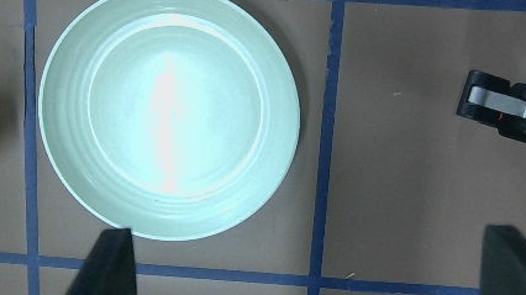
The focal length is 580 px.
What's the approach distance from the fingertips to the plate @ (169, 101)? Answer: 293 mm.
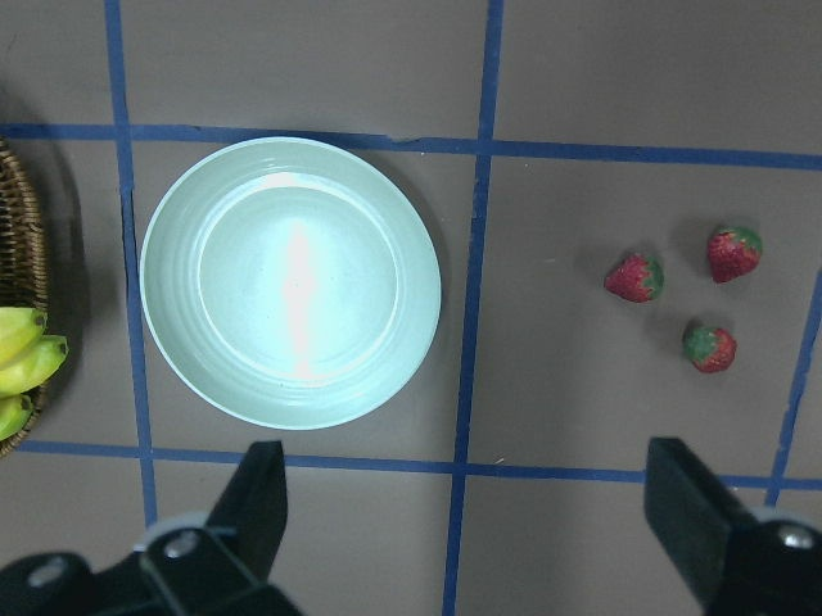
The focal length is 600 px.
What's the approach distance from the fingertips to the plate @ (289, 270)? Answer: 257 mm.
